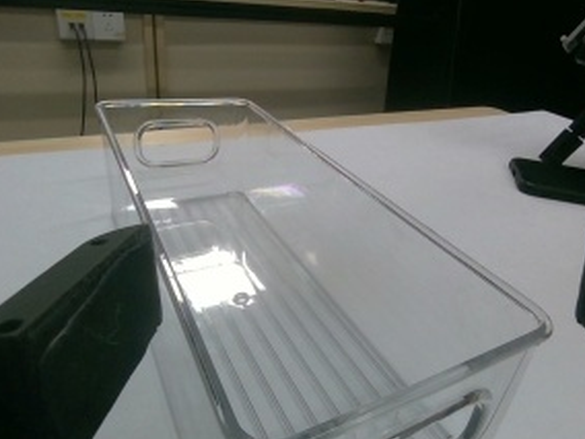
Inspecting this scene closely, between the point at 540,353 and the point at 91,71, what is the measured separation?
1.429 m

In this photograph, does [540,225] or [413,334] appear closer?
[413,334]

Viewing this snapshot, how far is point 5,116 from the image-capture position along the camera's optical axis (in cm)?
128.9

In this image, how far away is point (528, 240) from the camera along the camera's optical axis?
32.2 cm

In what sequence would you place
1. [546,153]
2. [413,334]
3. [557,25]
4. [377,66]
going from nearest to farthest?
[413,334], [546,153], [557,25], [377,66]

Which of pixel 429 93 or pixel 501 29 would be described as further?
pixel 429 93

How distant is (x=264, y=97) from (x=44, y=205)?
4.801ft

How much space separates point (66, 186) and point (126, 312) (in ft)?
0.966

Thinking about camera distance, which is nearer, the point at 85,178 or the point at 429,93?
the point at 85,178

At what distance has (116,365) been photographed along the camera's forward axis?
3.06 inches

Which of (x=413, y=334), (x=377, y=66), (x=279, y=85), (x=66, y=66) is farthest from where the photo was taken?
(x=377, y=66)

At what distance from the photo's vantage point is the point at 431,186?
0.394m

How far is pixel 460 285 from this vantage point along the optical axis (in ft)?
0.514

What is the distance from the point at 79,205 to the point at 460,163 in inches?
13.91

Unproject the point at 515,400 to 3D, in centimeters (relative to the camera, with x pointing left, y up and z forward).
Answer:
(-10.0, -8.1, 19.4)

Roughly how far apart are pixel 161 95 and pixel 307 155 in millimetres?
1378

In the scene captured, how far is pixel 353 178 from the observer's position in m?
0.208

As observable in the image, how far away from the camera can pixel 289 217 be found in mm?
282

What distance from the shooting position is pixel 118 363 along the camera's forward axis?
7.9 centimetres

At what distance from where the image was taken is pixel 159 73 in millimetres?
1456

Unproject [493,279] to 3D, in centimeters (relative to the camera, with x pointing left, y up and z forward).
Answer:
(-6.7, -2.0, 14.4)

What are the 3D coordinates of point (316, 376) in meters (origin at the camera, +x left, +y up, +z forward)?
(-0.011, -0.071, 0.202)

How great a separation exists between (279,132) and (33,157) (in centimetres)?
22.5
